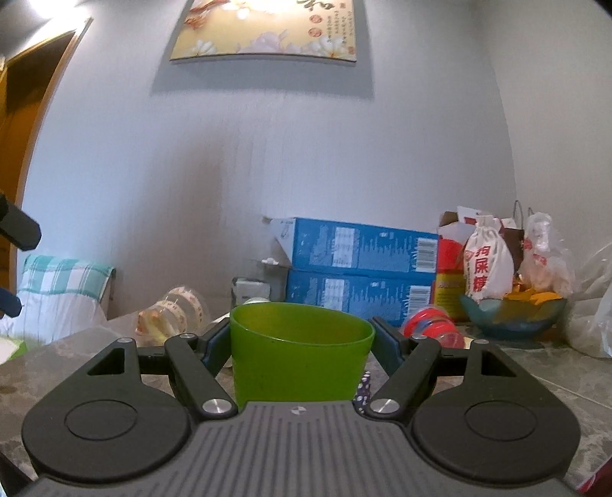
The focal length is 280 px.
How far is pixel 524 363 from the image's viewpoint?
0.925 ft

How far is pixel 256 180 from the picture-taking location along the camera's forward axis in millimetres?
806

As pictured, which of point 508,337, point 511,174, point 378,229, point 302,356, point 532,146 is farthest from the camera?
point 511,174

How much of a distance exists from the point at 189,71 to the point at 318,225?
0.786 m

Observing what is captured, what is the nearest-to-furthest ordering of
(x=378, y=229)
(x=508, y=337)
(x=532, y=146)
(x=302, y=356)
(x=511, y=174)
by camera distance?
(x=302, y=356) < (x=508, y=337) < (x=378, y=229) < (x=532, y=146) < (x=511, y=174)

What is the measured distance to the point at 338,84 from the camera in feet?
2.724

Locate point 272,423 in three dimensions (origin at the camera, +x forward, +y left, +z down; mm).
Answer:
(52, 6, 35)

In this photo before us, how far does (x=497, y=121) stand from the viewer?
2.846 ft

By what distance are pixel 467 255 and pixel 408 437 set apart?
1.784 feet

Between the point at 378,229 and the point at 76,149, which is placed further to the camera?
the point at 76,149

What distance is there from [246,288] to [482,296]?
49.9 centimetres

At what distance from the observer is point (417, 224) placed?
0.833 metres

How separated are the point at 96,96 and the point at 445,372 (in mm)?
1308

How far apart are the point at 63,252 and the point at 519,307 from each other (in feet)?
4.204

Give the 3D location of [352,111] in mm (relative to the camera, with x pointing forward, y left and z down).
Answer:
(830, -159, -474)

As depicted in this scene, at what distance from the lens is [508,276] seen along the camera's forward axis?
1.421 ft

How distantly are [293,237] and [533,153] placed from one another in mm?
953

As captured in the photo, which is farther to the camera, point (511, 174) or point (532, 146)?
point (511, 174)

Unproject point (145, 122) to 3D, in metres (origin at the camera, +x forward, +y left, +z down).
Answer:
(0.788, 0.540, -0.459)

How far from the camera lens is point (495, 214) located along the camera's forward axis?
2.798 ft

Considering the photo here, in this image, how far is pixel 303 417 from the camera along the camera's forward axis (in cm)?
5.4

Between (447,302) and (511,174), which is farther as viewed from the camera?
(511,174)

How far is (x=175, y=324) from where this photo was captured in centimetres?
30.5
